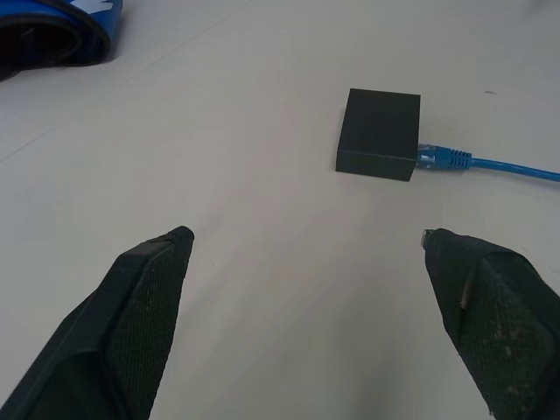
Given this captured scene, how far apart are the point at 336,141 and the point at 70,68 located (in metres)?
0.246

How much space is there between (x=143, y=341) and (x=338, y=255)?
0.122m

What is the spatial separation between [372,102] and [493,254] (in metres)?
0.158

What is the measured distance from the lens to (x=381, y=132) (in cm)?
19.8

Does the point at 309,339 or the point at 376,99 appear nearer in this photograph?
the point at 309,339

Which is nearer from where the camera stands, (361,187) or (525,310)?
(525,310)

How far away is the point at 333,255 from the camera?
177mm

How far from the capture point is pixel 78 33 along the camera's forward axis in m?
0.266

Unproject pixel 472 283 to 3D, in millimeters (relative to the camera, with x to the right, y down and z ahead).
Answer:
(42, 15, 75)

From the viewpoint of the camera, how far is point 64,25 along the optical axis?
0.256 meters

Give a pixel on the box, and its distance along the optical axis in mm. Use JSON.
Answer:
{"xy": [378, 133], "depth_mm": 197}

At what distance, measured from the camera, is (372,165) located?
198 mm

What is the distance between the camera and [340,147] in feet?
0.638

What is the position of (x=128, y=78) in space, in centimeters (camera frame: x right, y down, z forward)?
(-12.8, -11.5, 29.2)

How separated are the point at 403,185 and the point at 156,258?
16.3 cm

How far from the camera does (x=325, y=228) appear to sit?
19.0 centimetres

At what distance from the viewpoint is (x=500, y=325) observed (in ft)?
0.216
